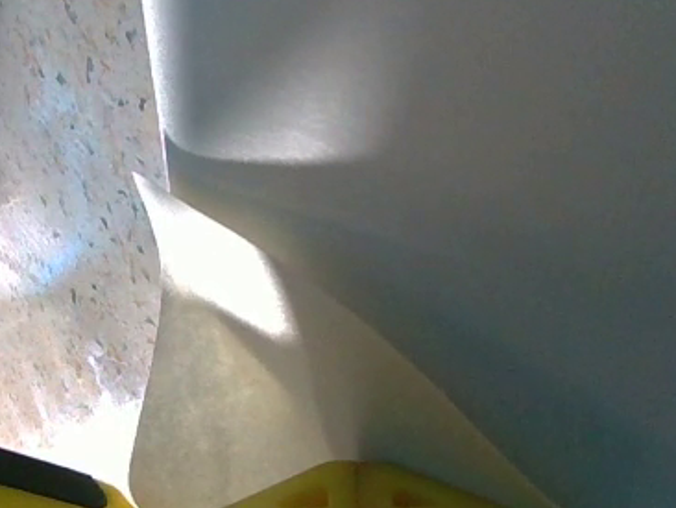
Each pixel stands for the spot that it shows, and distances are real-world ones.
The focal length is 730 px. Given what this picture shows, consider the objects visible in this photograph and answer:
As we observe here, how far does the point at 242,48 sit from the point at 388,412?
47 millimetres

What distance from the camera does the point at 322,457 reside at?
101 mm

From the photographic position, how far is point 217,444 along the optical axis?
4.95 inches

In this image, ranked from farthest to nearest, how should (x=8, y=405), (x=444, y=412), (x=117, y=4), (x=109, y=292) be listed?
(x=8, y=405) → (x=109, y=292) → (x=117, y=4) → (x=444, y=412)

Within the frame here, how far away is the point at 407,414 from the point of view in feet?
0.277

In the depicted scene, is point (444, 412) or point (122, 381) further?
point (122, 381)

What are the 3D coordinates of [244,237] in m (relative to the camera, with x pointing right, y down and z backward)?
(-0.013, -0.002, -0.098)

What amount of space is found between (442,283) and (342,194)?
0.051 feet

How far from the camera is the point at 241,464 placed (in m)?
0.122

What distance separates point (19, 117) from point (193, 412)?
0.074m

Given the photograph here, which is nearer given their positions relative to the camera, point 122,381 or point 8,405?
point 122,381

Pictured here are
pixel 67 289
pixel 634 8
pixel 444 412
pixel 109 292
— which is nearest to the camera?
pixel 634 8

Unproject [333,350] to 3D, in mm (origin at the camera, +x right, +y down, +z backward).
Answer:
(-1, 12, -92)

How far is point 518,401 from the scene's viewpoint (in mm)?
71

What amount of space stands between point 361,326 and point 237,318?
2.8 cm

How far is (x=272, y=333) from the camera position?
10.1 centimetres

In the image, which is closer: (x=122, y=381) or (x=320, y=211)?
(x=320, y=211)

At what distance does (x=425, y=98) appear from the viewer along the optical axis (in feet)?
0.218

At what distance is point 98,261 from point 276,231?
6.5 cm

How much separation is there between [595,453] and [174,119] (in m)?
0.070

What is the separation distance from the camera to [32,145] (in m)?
0.151

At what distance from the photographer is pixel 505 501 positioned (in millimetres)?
78

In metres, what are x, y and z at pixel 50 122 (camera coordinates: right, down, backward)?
(-0.055, -0.025, -0.139)
